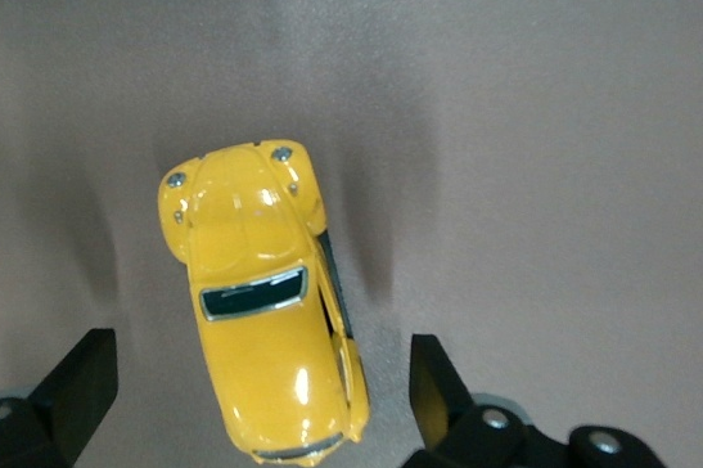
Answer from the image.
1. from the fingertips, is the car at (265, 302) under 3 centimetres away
No
